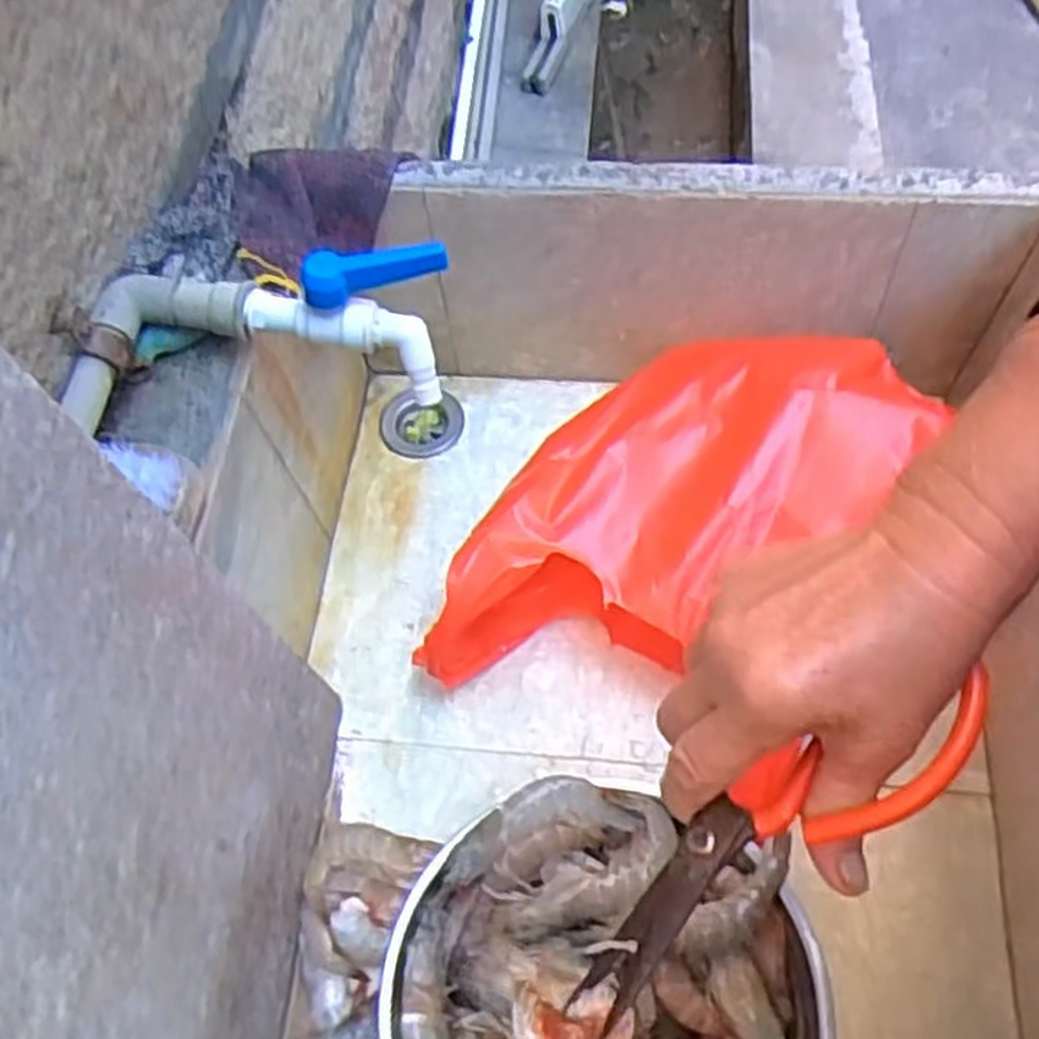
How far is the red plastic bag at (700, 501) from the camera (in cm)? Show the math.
Opposite edges: (442, 685), (878, 343)
Real size ≈ 35.4 cm
Apparent size = sqrt((878 - 442)^2 + (685 - 343)^2) = 554 px
Focal length ≈ 990 px
Depth = focal length * real size / apparent size = 990 * 35.4 / 554 = 63.3 cm
